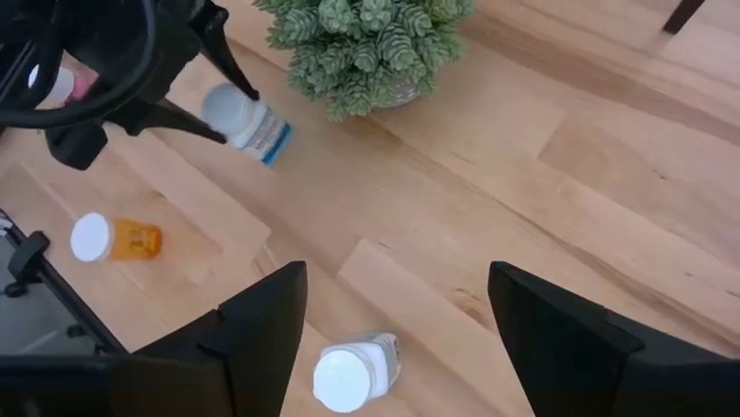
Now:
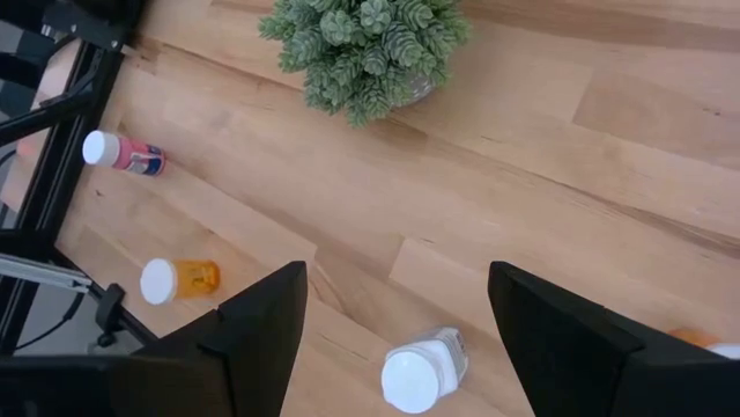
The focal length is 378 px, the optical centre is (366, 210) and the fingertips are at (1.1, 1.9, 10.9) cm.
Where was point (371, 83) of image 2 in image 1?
[358, 79]
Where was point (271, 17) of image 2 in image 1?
out of view
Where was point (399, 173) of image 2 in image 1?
[367, 173]
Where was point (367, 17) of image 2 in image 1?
[367, 12]
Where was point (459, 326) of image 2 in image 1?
[398, 332]
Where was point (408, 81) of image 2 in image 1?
[394, 85]
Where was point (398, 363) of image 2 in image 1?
[333, 361]
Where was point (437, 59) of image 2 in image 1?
[427, 69]
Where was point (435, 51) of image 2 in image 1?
[427, 61]
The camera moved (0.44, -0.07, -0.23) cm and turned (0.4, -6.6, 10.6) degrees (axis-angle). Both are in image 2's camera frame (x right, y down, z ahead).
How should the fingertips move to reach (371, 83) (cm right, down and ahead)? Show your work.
Match in image 1: (358, 79)
Lens distortion: small
Corrected for the turn = (358, 79) rotated by (-0.4, 6.6, -10.6) degrees = (378, 82)
Shift in x = 378 - 371 = 7 px, too small to triangulate
Estimated depth ≈ 27.0 cm
Right of the camera = (x - centre x) * depth / focal length = (371 - 366) * 27.0 / 378 = 0.4 cm
Down from the camera = (y - centre y) * depth / focal length = (83 - 210) * 27.0 / 378 = -9.1 cm
Offset = (right, down, depth) - fingertips = (0.4, -9.1, 27.0) - (1.1, 1.9, 10.9) = (-0.7, -11.0, 16.1) cm
Would the fingertips close on that exact spot? no
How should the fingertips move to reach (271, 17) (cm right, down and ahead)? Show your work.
Match in image 1: out of view, so can't triangulate
Estimated depth ≈ 27.8 cm
Right of the camera = (x - centre x) * depth / focal length = (271 - 366) * 27.8 / 378 = -7.0 cm
Down from the camera = (y - centre y) * depth / focal length = (17 - 210) * 27.8 / 378 = -14.2 cm
Offset = (right, down, depth) - fingertips = (-7.0, -14.2, 27.8) - (1.1, 1.9, 10.9) = (-8.1, -16.1, 16.9) cm
Would the fingertips close on that exact spot? no
